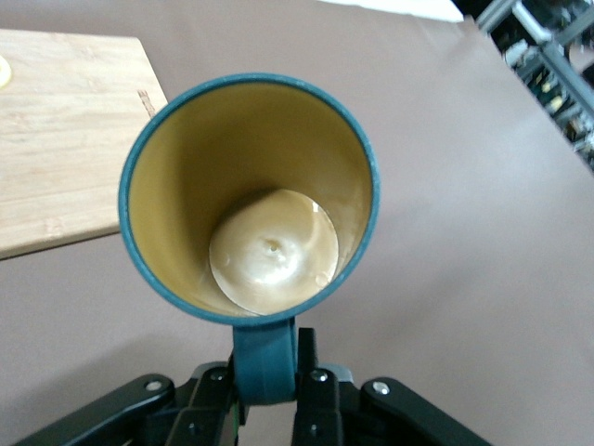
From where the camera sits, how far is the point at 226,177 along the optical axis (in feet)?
0.466

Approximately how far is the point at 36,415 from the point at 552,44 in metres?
1.912

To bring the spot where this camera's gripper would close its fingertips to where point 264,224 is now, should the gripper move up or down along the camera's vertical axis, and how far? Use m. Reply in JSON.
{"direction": "up", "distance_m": 0.063}

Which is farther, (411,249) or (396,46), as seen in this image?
(396,46)

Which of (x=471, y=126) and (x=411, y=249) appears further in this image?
(x=471, y=126)

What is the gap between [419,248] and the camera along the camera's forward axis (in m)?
0.513

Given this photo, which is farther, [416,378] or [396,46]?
[396,46]

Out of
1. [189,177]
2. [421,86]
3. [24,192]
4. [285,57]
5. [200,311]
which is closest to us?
[200,311]

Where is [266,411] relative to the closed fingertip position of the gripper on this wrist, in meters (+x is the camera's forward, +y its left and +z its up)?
(0.157, 0.019, -0.103)

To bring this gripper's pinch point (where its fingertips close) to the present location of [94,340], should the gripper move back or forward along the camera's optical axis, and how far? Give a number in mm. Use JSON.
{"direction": "forward", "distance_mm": 122}

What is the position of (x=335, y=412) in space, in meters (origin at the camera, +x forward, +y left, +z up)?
(0.094, -0.009, -0.049)

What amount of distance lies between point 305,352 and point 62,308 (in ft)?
0.803

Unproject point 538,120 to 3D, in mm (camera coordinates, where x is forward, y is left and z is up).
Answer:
(968, -648, 289)

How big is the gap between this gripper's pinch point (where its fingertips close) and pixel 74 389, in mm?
198

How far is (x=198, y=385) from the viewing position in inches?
4.49

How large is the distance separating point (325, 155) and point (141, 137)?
59 millimetres

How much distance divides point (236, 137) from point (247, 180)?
0.028 metres

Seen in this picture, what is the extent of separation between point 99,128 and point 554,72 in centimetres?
173.6

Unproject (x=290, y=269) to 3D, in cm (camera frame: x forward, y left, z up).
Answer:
(14.9, 0.4, -1.8)

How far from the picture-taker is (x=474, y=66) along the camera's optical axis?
933mm

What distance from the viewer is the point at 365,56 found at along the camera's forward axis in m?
0.694

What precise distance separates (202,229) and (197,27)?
1.561 ft

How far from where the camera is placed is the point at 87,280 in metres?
0.304

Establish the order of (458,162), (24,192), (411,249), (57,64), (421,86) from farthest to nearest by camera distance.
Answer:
(421,86) → (458,162) → (411,249) → (57,64) → (24,192)

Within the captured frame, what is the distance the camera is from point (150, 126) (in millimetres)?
100

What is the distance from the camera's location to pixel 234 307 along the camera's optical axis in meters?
0.135

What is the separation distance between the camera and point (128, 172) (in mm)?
96
